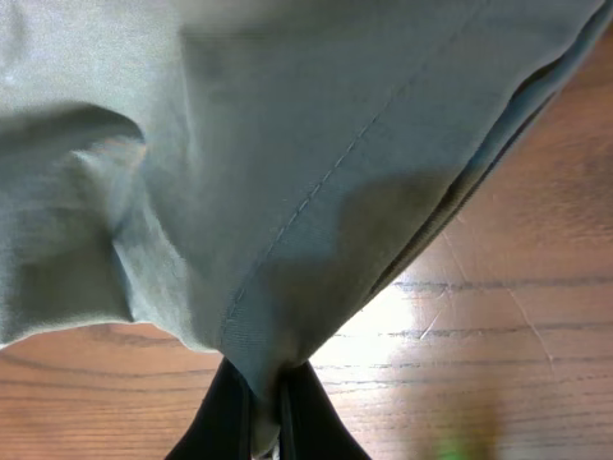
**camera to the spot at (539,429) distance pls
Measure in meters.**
About 0.196 m.

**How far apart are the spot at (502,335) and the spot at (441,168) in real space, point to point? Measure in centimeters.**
About 7.9 cm.

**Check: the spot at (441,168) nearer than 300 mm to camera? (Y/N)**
Y.

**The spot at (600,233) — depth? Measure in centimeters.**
About 15.4 cm.

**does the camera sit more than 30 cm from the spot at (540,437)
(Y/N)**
N.

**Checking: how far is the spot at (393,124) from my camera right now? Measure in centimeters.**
About 14.8 cm.

